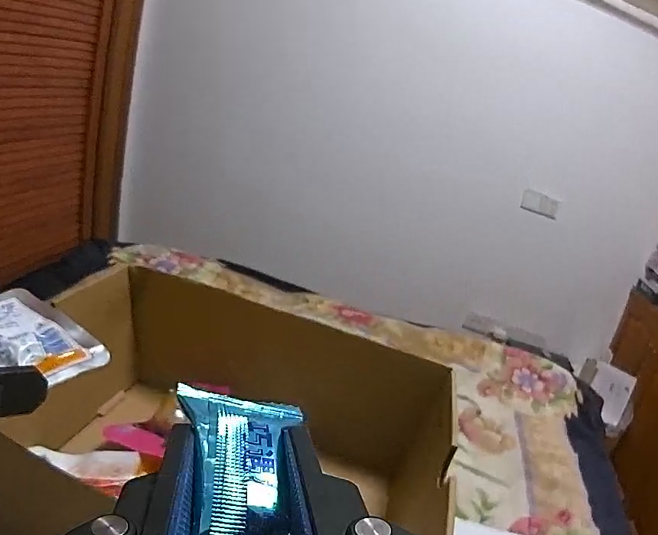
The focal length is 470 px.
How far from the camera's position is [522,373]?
1233 millimetres

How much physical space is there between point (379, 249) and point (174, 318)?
5.686ft

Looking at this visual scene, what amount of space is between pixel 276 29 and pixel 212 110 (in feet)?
1.576

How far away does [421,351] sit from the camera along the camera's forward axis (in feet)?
4.040

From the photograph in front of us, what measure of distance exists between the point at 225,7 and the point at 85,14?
3.558ft

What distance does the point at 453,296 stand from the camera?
2087 millimetres

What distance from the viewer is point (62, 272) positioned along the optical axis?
1.021m

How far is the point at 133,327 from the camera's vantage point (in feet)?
1.357

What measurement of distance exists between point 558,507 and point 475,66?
1.639m

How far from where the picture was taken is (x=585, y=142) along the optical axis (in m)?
1.767

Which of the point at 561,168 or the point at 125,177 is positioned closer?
the point at 561,168

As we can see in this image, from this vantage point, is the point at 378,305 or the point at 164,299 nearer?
the point at 164,299

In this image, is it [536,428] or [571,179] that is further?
[571,179]

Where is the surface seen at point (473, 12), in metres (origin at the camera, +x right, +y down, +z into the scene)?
(0.644, -1.061, 1.706)

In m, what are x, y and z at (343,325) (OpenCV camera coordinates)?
(0.041, 0.155, 1.267)

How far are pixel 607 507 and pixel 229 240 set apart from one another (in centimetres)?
190.2

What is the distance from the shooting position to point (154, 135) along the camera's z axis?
6.948 ft

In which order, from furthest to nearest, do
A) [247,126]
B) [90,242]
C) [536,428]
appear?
[247,126], [90,242], [536,428]

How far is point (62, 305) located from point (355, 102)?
179.1cm

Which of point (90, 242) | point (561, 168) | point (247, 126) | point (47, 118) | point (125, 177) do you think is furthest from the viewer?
point (125, 177)

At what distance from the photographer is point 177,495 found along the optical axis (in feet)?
0.259

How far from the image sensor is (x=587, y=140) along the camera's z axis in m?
1.763

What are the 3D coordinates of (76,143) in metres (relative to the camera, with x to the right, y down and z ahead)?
(-0.636, -0.340, 1.068)
